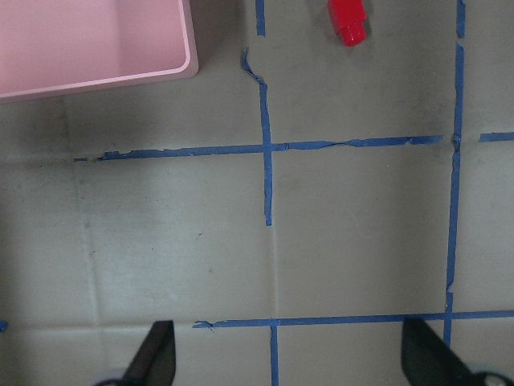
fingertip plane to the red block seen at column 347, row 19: 274 millimeters
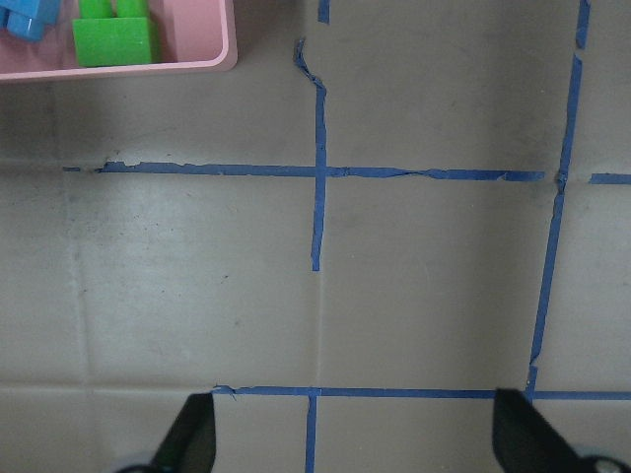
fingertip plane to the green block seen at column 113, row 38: 245 millimeters
